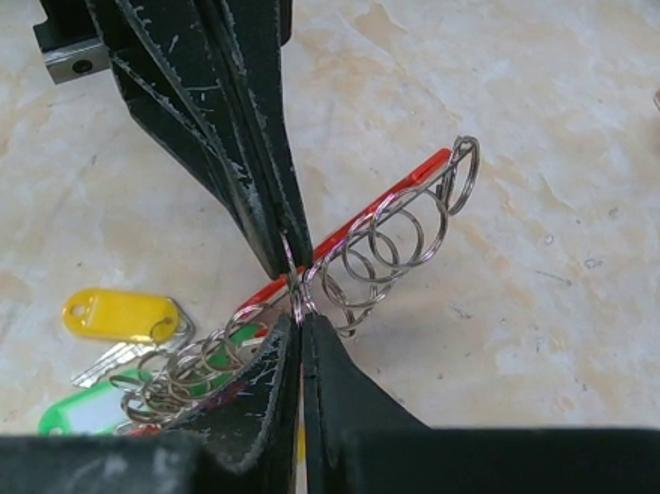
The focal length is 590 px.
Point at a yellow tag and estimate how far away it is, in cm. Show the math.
Pixel: (96, 311)
Edge pixels: (64, 309), (177, 322)
Size in pixels = √((177 − 64)² + (322 − 309)²) = 114 px
Actual size ≈ 4.9 cm
Distance = focal length × actual size / size in pixels = 590 × 4.9 / 114 = 25.4 cm
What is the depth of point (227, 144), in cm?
14.8
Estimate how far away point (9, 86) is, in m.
0.30
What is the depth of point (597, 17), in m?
0.40
